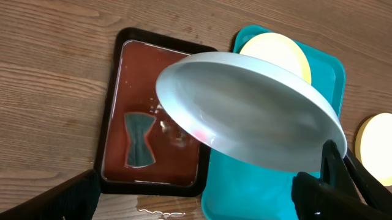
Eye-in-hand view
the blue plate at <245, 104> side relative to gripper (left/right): right
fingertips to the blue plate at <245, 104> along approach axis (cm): 12
